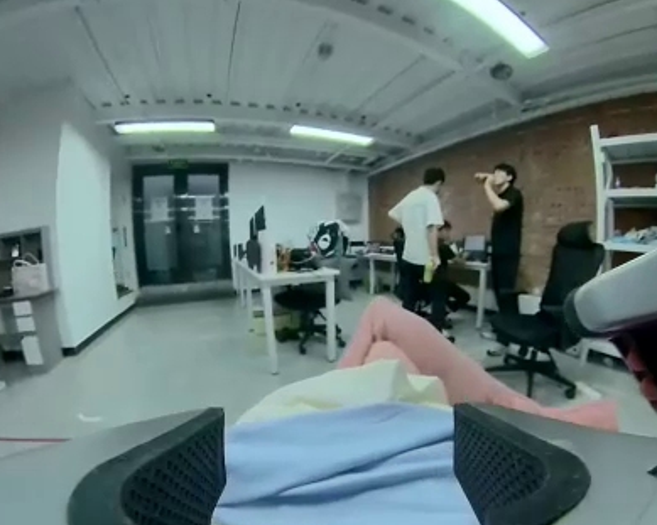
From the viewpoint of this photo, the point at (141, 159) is 388.1 cm away.
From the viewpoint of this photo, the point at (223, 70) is 232.0 cm away.
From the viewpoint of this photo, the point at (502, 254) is 201.3 cm away.
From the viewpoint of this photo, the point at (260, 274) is 186.4 cm away.
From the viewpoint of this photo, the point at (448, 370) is 37.1 cm away.
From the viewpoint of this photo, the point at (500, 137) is 282.3 cm away.
